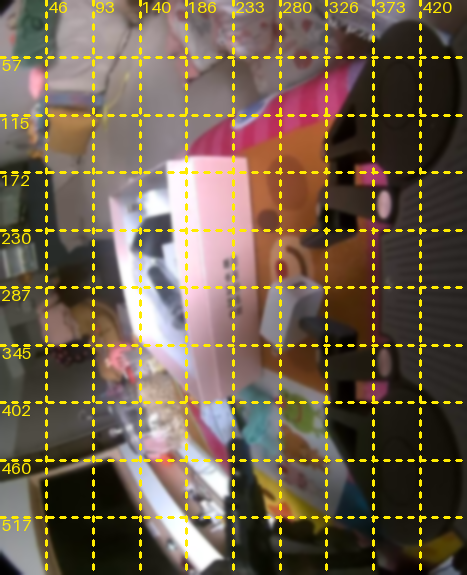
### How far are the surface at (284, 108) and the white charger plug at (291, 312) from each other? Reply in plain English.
They're about 0.140m apart.

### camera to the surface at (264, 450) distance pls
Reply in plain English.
Roughly 0.289m from the viewpoint.

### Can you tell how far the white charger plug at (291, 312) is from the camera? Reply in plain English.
Maybe 0.158m.

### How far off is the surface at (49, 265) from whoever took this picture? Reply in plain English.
Somewhere near 1.782m.

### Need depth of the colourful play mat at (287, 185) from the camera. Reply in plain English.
Around 0.174m.

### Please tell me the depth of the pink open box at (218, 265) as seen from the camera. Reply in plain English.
About 0.195m.

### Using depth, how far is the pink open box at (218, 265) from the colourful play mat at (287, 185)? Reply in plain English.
I get 0.075m.

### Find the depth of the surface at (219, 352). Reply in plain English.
Roughly 0.209m from the viewpoint.

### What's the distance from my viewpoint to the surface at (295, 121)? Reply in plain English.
0.152m.

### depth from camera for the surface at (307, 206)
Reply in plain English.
The depth is 0.166m.

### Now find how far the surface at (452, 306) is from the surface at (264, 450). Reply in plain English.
Estimated: 0.326m.

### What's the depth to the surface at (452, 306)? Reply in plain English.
The camera is 0.036m from the surface at (452, 306).

